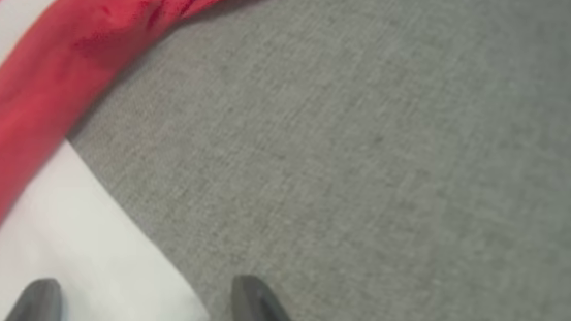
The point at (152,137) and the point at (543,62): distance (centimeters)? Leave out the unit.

11.2

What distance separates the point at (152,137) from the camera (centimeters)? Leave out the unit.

13.1

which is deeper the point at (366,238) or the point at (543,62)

point at (543,62)

